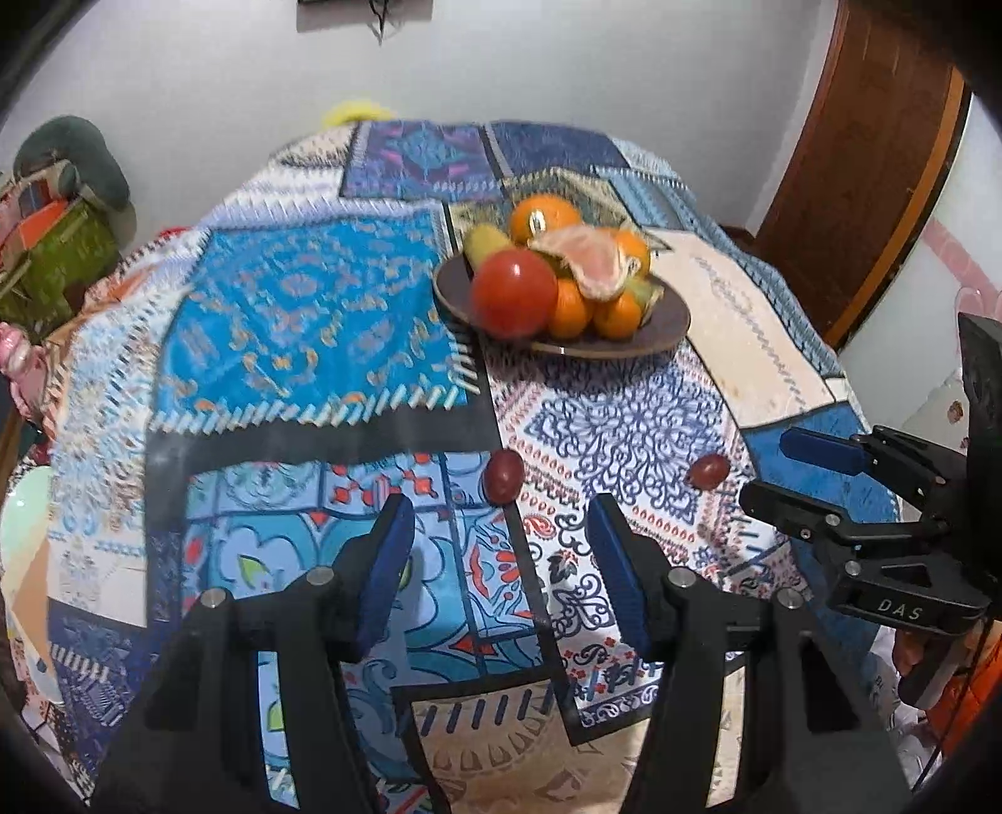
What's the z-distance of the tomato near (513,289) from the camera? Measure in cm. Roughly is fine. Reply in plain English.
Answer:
The z-distance from the camera to the tomato near (513,289) is 18 cm.
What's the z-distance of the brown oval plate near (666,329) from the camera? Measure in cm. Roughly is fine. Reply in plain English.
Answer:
The z-distance from the camera to the brown oval plate near (666,329) is 25 cm.
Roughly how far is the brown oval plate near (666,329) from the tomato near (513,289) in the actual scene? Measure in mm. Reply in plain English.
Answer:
The actual distance between the brown oval plate near (666,329) and the tomato near (513,289) is close to 129 mm.
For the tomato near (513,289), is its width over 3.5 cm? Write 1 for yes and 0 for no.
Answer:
1
